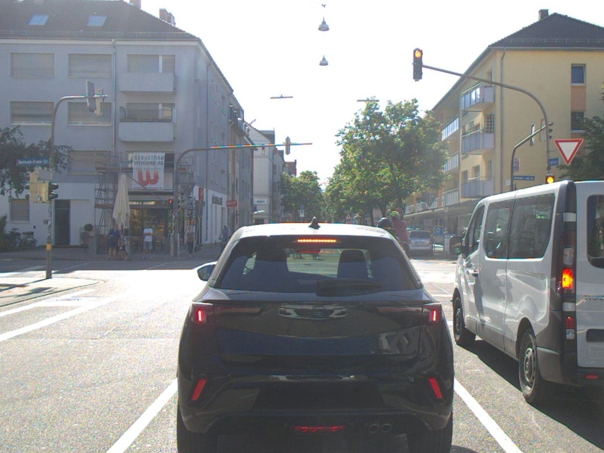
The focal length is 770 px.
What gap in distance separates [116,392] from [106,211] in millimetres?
41117

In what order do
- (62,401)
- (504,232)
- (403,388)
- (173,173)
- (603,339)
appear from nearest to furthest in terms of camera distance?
1. (403,388)
2. (603,339)
3. (62,401)
4. (504,232)
5. (173,173)

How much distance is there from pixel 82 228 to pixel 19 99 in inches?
335

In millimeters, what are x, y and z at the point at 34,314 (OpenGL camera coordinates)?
(-4833, -1514, -14109)

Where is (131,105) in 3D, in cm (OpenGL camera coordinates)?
(-1038, 707, -4733)

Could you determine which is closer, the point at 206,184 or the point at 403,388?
the point at 403,388

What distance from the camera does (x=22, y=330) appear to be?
11.9 metres

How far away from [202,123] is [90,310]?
119 ft

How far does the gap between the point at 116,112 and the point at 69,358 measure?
130 feet

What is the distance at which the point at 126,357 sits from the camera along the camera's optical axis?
9279 mm

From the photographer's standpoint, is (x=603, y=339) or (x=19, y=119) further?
(x=19, y=119)

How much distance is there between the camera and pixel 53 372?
834 centimetres

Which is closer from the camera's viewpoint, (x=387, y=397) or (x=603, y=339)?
(x=387, y=397)

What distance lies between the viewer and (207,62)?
51407 millimetres

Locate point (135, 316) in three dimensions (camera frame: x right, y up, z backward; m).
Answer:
(-2.87, -1.49, -13.40)

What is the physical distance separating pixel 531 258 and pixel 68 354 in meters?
5.67

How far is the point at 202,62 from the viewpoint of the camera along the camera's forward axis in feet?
164

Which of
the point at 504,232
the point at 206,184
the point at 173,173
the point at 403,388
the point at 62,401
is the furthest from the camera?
the point at 206,184

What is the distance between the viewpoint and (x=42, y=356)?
947cm

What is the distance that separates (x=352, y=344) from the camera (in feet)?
14.8

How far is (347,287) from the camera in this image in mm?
4690

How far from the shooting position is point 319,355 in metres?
4.46

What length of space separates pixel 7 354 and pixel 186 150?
38162 mm
